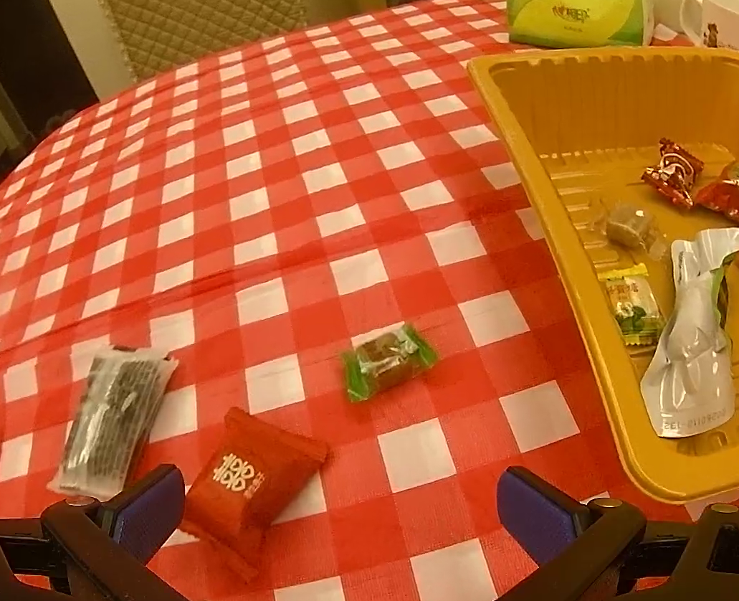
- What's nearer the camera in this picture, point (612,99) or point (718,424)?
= point (718,424)
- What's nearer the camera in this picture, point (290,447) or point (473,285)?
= point (290,447)
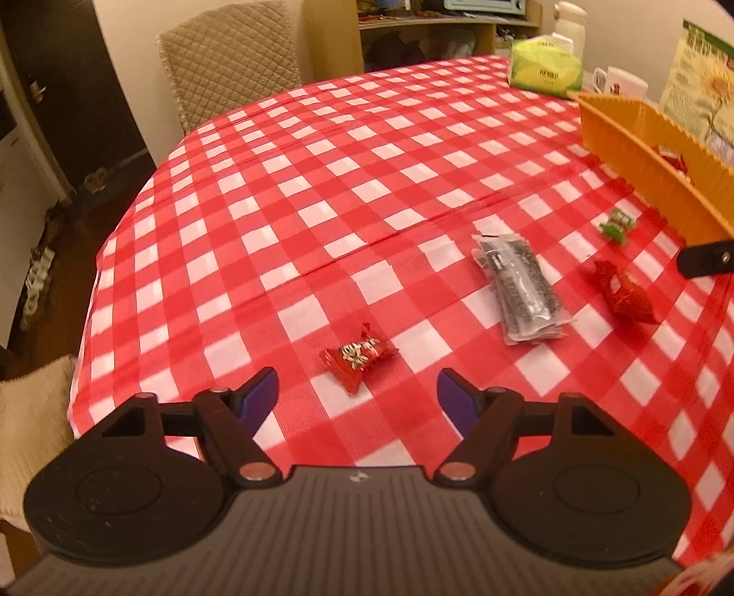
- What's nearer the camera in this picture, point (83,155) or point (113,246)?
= point (113,246)
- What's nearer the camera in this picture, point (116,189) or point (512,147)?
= point (512,147)
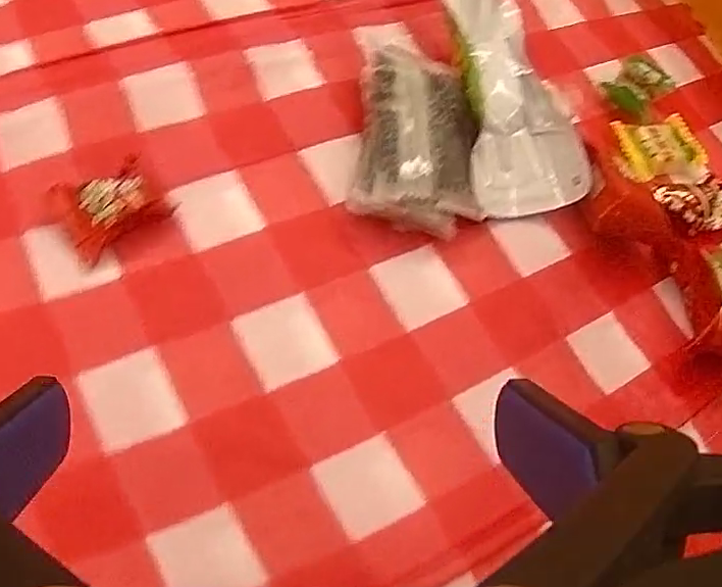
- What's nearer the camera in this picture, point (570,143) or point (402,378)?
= point (402,378)
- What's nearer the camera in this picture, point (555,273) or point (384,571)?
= point (384,571)
